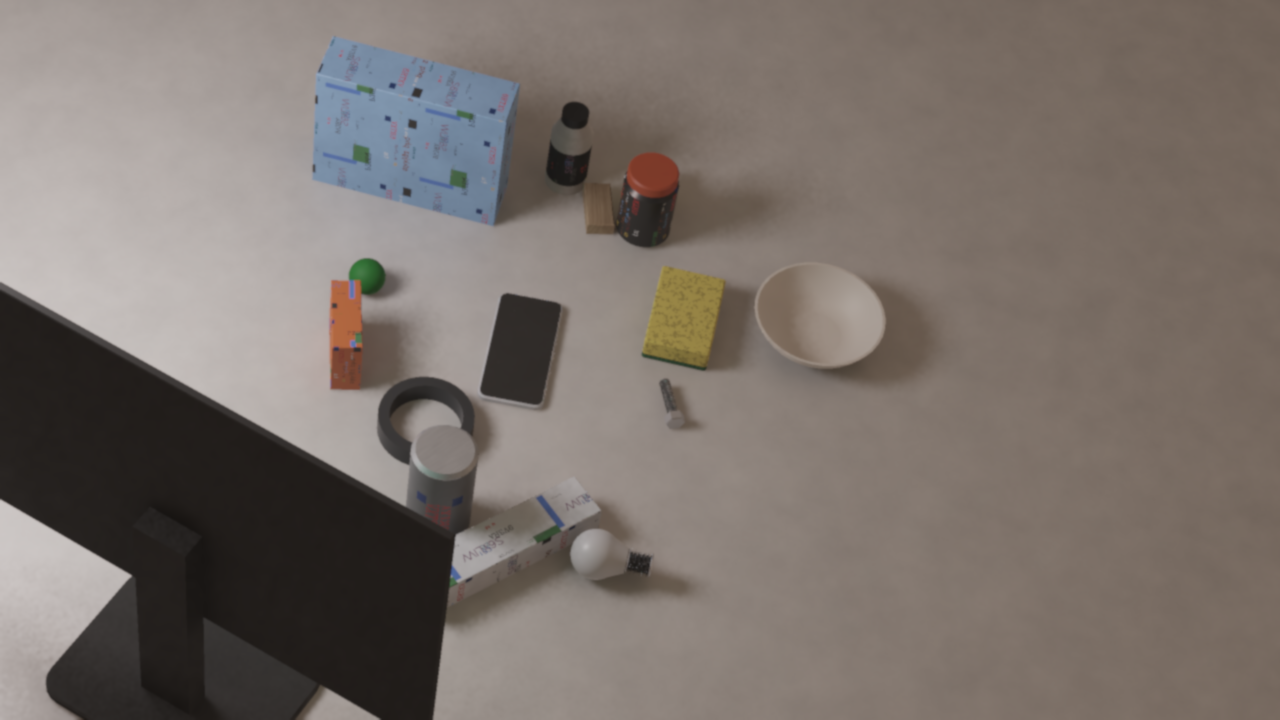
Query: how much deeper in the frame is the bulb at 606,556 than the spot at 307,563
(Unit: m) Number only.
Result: 0.38
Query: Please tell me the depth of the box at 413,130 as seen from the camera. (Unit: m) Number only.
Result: 2.74
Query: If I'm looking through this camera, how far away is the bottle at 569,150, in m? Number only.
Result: 2.81
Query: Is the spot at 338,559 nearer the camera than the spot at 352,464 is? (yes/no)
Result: Yes
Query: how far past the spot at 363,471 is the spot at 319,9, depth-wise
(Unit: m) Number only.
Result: 0.39
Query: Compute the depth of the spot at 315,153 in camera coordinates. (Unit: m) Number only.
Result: 2.80
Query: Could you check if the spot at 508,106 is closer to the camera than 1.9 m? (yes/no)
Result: No
